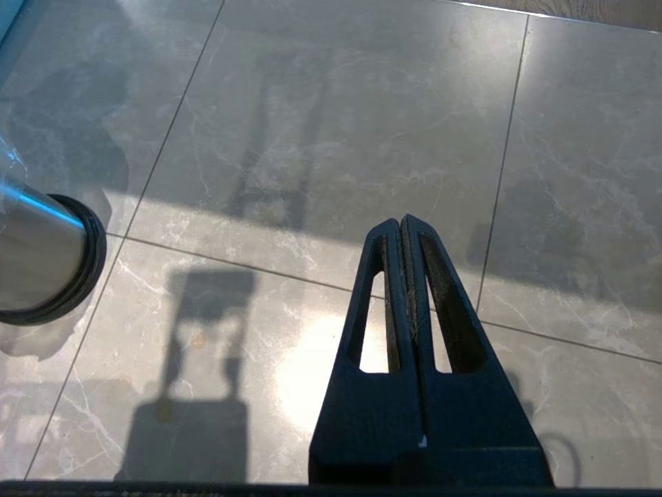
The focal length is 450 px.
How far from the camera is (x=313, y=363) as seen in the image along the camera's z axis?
66.3 cm

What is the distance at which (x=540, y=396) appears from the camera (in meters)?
0.601

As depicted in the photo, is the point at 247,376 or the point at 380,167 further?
the point at 380,167

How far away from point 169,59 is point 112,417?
2.096 feet

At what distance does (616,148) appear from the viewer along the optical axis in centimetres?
69.7

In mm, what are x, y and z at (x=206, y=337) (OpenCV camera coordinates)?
(-191, 139, 698)

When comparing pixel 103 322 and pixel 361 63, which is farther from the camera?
pixel 361 63

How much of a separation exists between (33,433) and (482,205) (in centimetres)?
77.3

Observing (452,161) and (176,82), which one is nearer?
(452,161)

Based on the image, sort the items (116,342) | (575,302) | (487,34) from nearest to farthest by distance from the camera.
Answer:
(575,302) → (116,342) → (487,34)

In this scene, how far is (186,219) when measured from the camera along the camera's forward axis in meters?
0.762

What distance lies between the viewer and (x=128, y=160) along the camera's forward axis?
2.653 ft

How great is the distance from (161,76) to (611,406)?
3.069ft

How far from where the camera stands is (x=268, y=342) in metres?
0.682

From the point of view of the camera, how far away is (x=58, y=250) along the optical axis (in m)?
0.693

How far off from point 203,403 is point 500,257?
0.502 m

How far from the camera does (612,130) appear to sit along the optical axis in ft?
2.320

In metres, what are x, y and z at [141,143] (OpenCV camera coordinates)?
(-0.336, -0.187, 0.816)

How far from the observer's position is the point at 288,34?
849 mm

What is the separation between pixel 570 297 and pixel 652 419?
0.196 meters

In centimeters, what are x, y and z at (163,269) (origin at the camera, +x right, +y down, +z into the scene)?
(-27.2, 3.6, 74.1)

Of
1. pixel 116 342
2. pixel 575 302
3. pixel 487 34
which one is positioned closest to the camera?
pixel 575 302

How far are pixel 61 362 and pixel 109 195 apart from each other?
28.3 centimetres
